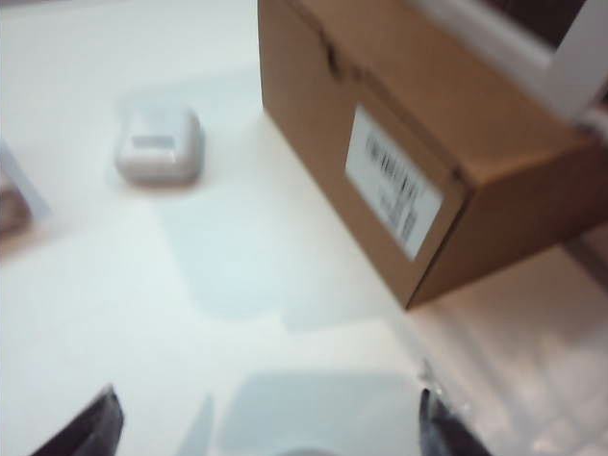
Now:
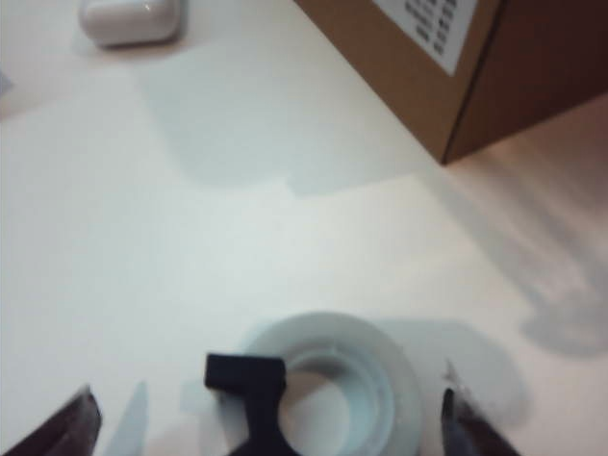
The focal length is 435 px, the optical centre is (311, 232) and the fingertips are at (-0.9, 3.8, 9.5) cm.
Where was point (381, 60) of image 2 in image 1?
[360, 224]
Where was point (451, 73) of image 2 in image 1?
[413, 259]
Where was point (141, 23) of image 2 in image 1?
[167, 171]
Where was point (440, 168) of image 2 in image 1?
[403, 314]
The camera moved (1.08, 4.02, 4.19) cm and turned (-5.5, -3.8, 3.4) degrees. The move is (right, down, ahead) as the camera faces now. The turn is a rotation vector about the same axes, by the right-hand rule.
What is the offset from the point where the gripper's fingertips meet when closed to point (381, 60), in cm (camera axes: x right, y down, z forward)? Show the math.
In image 1: (360, 224)
Lens distortion: small
With the camera's turn undone = (360, 224) rotated by (5.5, 3.8, -3.4) degrees = (388, 178)
Disparity in y = 178 - 60 = 118 px
Pixels from centre = 178 - 232 = -54 px
Depth = (focal length * move down - pixels from centre * move ahead) / disparity = (435 * 4.02 - (-54) * 4.19) / 118 = (1748.7 - (-226.26)) / 118 = 1974.96 / 118 = 16.7 cm
Right of the camera = (x - centre x) * depth / focal length = (381 - 311) * 16.7 / 435 = 2.7 cm
Down from the camera = (y - centre y) * depth / focal length = (60 - 232) * 16.7 / 435 = -6.6 cm
Offset = (right, down, depth) - fingertips = (2.7, -6.6, 16.7) - (-0.9, 3.8, 9.5) = (3.6, -10.4, 7.2) cm
Between the fingers? no
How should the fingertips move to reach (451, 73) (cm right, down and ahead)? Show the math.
In image 1: (413, 259)
Lens distortion: small
With the camera's turn undone = (413, 259) rotated by (5.5, 3.8, -3.4) degrees = (444, 210)
Disparity in y = 210 - 73 = 137 px
Pixels from centre = 210 - 232 = -22 px
Depth = (focal length * move down - pixels from centre * move ahead) / disparity = (435 * 4.02 - (-22) * 4.19) / 137 = (1748.7 - (-92.18)) / 137 = 1840.88 / 137 = 13.4 cm
Right of the camera = (x - centre x) * depth / focal length = (451 - 311) * 13.4 / 435 = 4.3 cm
Down from the camera = (y - centre y) * depth / focal length = (73 - 232) * 13.4 / 435 = -4.9 cm
Offset = (right, down, depth) - fingertips = (4.3, -4.9, 13.4) - (-0.9, 3.8, 9.5) = (5.2, -8.7, 3.9) cm
Between the fingers? no
